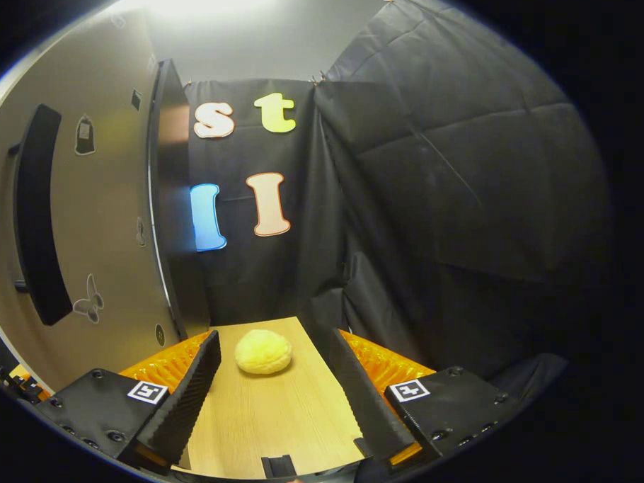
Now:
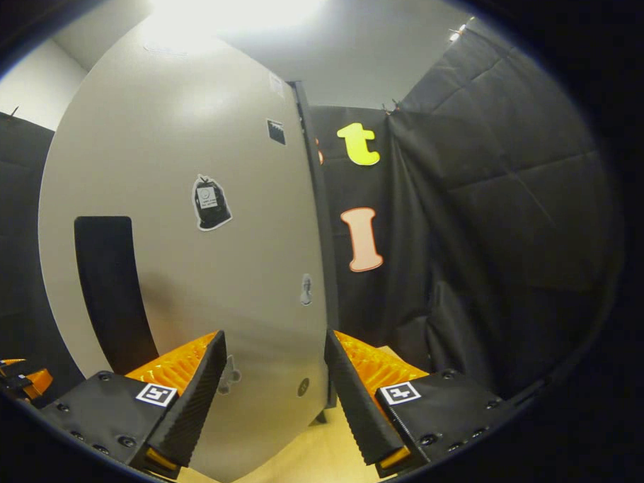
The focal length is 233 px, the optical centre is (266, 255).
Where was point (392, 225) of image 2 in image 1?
[305, 192]
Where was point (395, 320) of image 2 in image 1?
[310, 290]
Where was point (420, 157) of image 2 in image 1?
[337, 124]
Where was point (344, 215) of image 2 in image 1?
[249, 180]
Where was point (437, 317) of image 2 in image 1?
[354, 290]
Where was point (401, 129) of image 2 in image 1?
[323, 99]
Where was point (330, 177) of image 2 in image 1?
[239, 143]
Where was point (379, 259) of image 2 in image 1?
[286, 224]
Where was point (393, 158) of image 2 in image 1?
[313, 126]
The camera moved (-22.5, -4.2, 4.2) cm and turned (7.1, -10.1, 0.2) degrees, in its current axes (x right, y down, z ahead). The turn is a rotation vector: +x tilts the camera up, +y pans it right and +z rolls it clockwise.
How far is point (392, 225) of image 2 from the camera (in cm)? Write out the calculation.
In image 1: (305, 192)
Lens distortion: too large to triangulate
Depth by eye ~ 91.8 cm
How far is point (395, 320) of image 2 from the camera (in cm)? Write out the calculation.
In image 1: (310, 290)
Lens distortion: too large to triangulate
Depth by eye ~ 92.7 cm
